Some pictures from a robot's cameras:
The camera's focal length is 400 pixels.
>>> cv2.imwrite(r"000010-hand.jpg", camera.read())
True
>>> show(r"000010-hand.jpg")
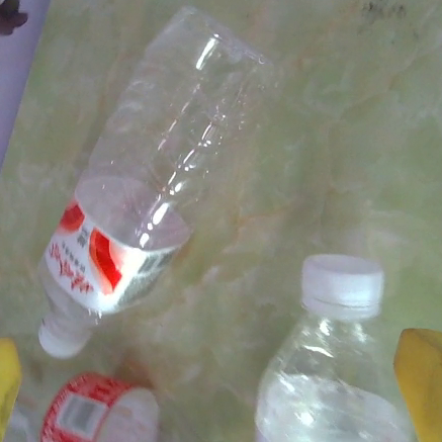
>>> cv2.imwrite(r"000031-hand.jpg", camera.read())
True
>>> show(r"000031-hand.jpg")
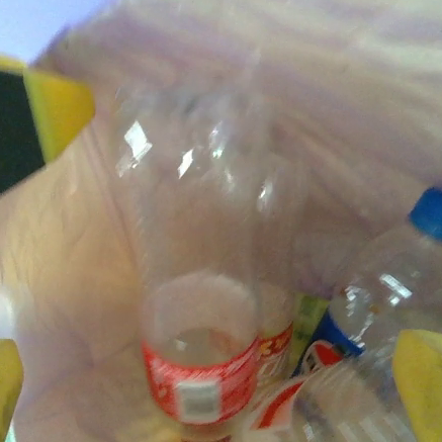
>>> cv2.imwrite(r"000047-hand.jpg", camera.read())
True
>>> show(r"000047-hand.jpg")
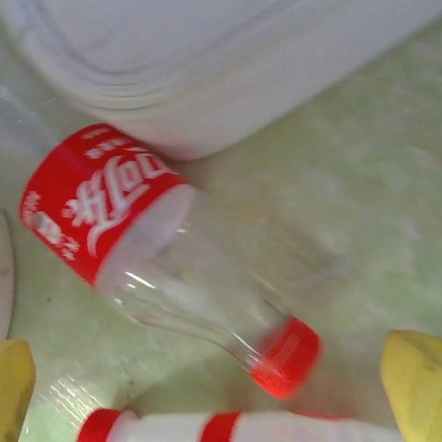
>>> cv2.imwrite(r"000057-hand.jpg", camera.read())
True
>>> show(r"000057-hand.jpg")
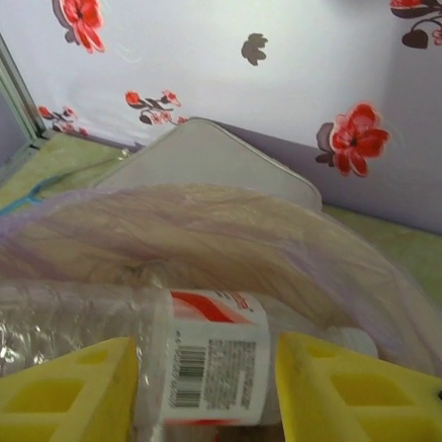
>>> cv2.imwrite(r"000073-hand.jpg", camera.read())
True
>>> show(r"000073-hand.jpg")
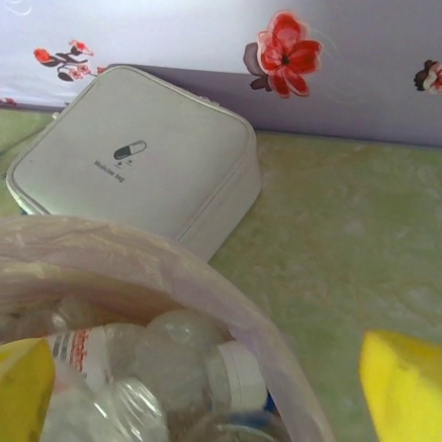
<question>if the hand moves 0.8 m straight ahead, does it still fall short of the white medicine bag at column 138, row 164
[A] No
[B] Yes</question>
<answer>A</answer>
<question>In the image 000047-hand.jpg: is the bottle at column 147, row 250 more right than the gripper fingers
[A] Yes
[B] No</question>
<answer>B</answer>
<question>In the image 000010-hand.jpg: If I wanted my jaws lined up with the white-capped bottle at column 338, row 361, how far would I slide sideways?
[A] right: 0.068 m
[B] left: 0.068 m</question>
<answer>A</answer>
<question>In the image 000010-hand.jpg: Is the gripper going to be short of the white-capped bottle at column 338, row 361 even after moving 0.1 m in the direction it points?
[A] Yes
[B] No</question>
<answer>B</answer>
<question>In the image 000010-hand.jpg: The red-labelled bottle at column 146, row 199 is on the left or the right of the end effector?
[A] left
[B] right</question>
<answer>A</answer>
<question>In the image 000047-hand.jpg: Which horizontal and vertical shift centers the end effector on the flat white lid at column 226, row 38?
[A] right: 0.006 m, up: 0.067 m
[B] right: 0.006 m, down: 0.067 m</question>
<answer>A</answer>
